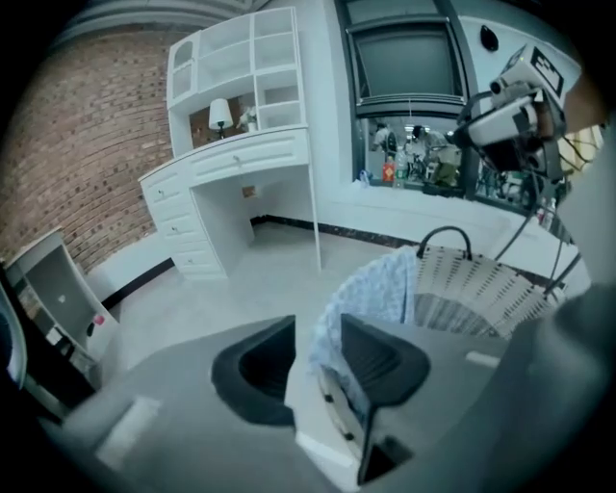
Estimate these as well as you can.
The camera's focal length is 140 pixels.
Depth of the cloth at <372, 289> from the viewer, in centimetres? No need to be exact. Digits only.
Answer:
23
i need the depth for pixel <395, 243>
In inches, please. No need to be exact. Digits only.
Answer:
37
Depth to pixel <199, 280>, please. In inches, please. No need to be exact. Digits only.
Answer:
32
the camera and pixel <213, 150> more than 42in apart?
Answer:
no
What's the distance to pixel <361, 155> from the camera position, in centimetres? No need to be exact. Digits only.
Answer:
114
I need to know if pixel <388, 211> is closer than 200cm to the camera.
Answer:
yes
